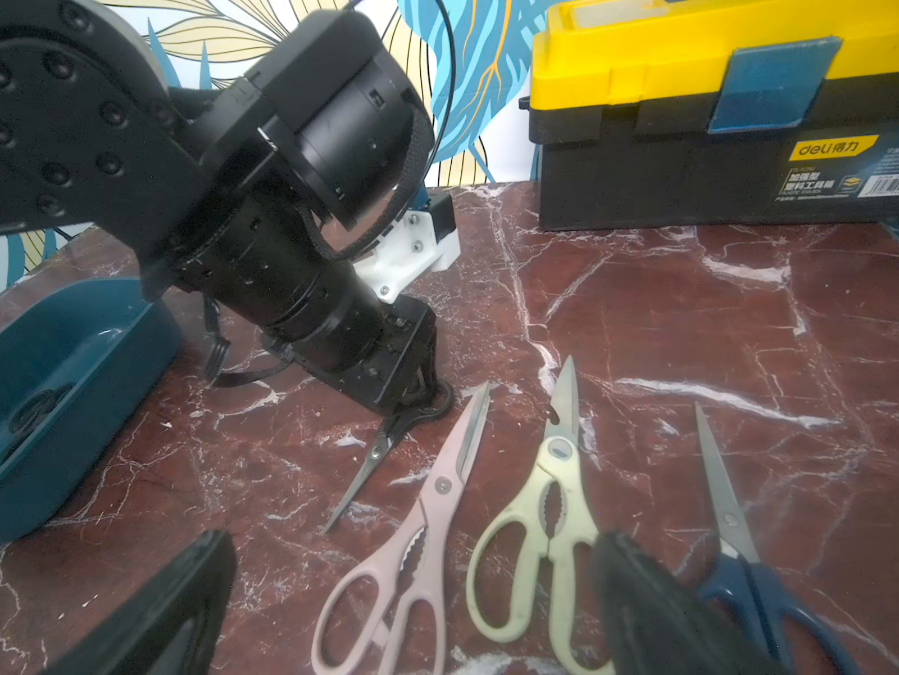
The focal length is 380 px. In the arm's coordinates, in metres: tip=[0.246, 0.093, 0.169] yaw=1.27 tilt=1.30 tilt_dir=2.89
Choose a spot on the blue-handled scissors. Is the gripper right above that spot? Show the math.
Blue-handled scissors: at (742, 582)
Spot straight below the gripper: (461, 670)
Offset right in the picture ≈ 0.150 m
Offset up in the picture ≈ 0.030 m
Picture right, in the arm's axes = (cos(yaw), sin(yaw)) = (cos(1.27), sin(1.27)) = (0.296, 0.955)
Picture up, in the arm's axes = (-sin(yaw), cos(yaw)) = (-0.955, 0.296)
Move = offset right × picture right + offset up × picture up = 0.150 × (0.296, 0.955) + 0.030 × (-0.955, 0.296) = (0.016, 0.152) m
Goal = tip + move = (0.246, 0.093) + (0.016, 0.152) = (0.262, 0.245) m
Distance to move = √(0.016² + 0.152²) = 0.153 m
Lined up (within 0.02 m)? 0.153 ≥ 0.02, so no
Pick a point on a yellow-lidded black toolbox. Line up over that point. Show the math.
Yellow-lidded black toolbox: at (712, 111)
Spot straight below the gripper: (461, 670)
Offset right in the picture ≈ 0.250 m
Offset up in the picture ≈ 0.317 m
Picture right, in the arm's axes = (cos(yaw), sin(yaw)) = (cos(1.27), sin(1.27)) = (0.296, 0.955)
Picture up, in the arm's axes = (-sin(yaw), cos(yaw)) = (-0.955, 0.296)
Move = offset right × picture right + offset up × picture up = 0.250 × (0.296, 0.955) + 0.317 × (-0.955, 0.296) = (-0.229, 0.333) m
Goal = tip + move = (0.246, 0.093) + (-0.229, 0.333) = (0.017, 0.426) m
Distance to move = √((-0.229)² + 0.333²) = 0.404 m
Lined up already (within 0.02 m)? 0.404 ≥ 0.02, so no
